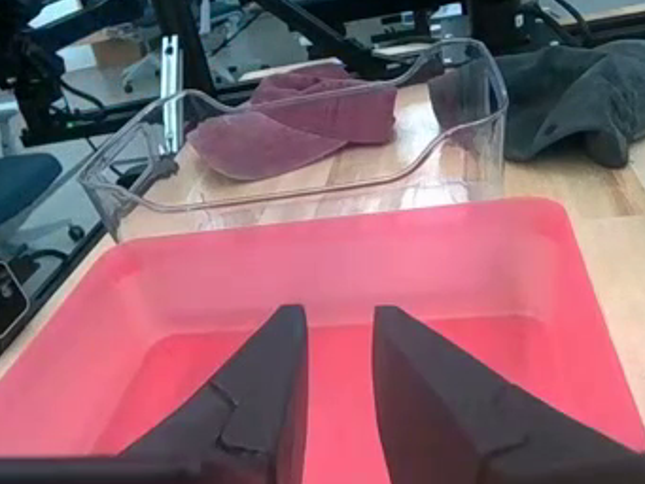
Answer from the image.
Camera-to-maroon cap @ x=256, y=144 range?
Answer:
58.4 cm
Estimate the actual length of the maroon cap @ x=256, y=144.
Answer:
19.7 cm
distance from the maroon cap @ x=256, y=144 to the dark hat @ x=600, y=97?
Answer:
29.4 cm
